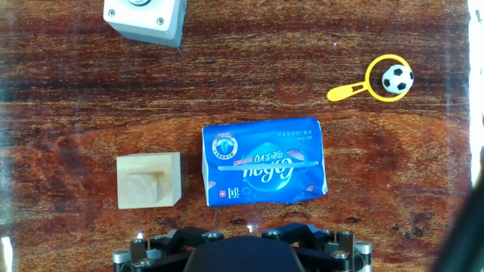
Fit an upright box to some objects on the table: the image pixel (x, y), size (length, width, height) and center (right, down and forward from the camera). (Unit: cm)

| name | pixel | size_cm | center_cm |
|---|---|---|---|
| wooden block | [147, 180] | [6.6, 5.8, 9.2] | [-10.6, 5.0, 39.9] |
| blue tissue pack | [280, 161] | [14.2, 9.9, 5.5] | [2.6, 3.2, 41.9] |

